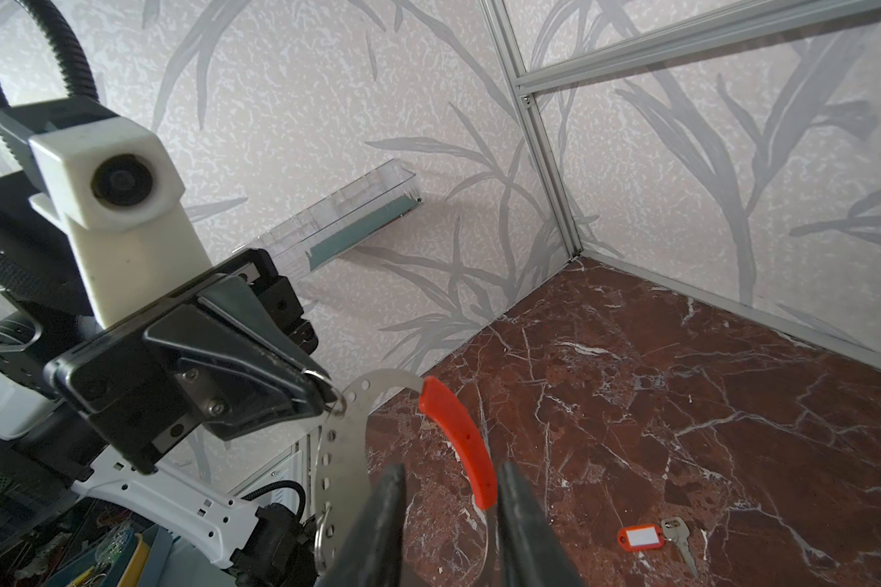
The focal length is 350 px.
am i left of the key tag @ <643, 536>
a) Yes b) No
a
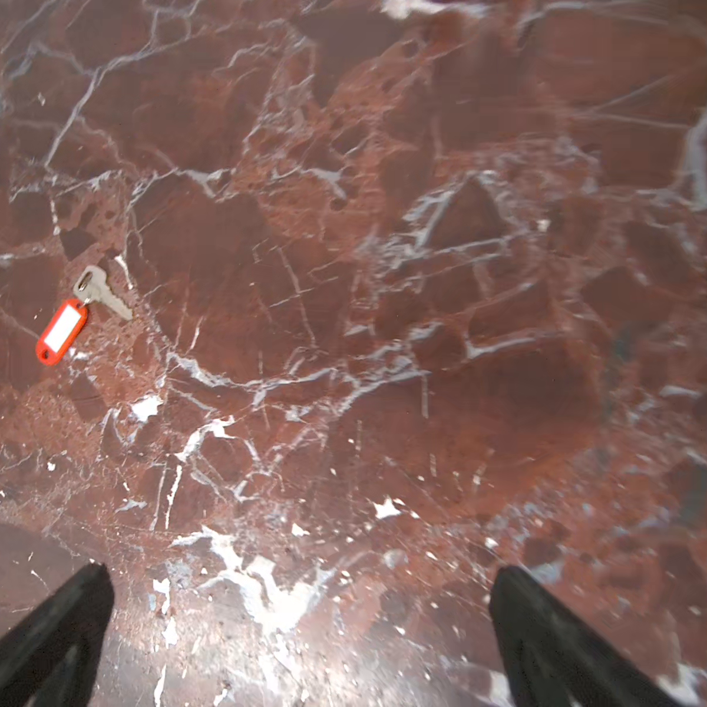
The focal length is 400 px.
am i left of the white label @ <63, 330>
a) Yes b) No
b
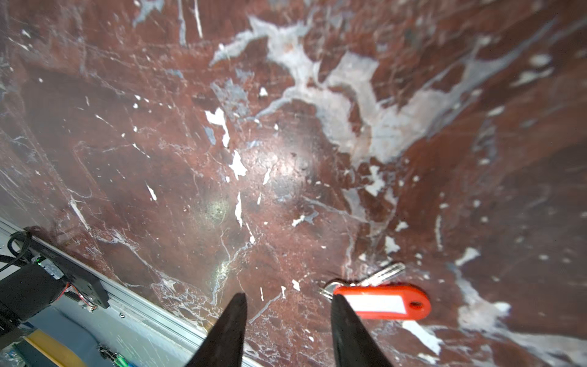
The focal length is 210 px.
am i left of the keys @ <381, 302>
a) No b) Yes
b
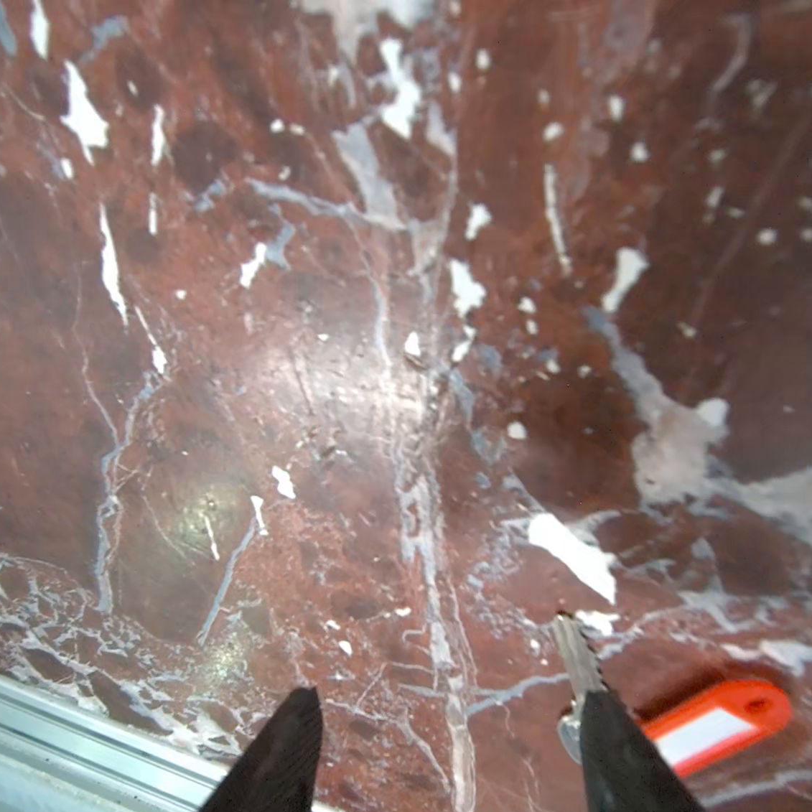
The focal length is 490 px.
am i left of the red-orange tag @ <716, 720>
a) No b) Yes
b
